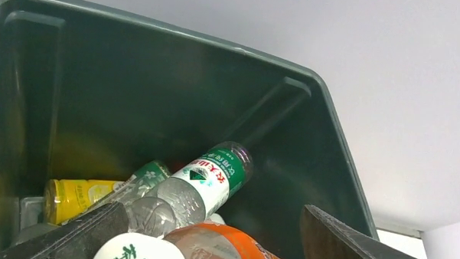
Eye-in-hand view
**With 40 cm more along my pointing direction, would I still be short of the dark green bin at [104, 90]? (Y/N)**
N

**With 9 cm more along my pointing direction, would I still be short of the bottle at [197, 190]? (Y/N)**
Y

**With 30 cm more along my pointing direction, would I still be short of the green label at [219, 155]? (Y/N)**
N

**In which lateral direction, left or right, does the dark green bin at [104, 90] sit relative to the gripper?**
left

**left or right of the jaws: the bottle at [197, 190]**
left

